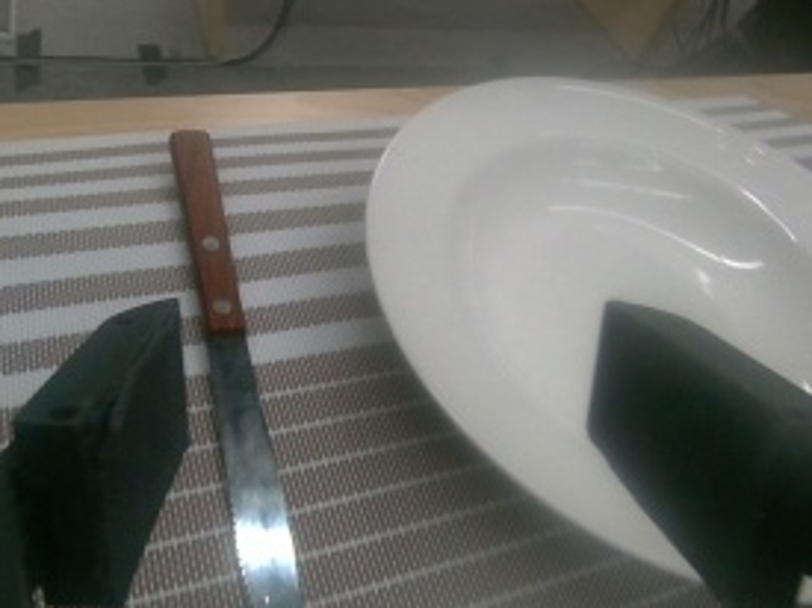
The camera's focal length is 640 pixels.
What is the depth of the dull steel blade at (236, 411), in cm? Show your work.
Real size ≈ 1.4 cm
Endpoints: (214, 416), (260, 406)
Size in pixels = √((260 - 214)² + (416 - 406)²) = 47 px
Distance from the camera = focal length · real size / size in pixels = 640 · 1.4 / 47 = 19.1 cm
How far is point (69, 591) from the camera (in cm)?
7.3
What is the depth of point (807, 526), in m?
0.072
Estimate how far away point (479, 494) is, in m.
0.200
